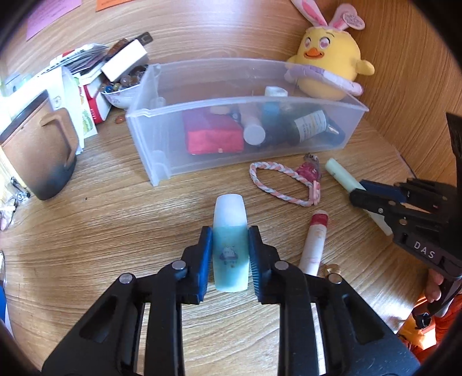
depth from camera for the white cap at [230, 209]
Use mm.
125 millimetres.
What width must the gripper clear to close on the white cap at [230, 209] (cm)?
It measures about 2.2 centimetres.
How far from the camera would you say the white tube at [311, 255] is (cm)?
Estimated at 11.4 centimetres.
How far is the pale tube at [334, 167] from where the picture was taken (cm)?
Roughly 16.9 centimetres from the viewpoint.
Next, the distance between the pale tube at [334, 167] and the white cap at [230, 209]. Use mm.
Roughly 127 millimetres.
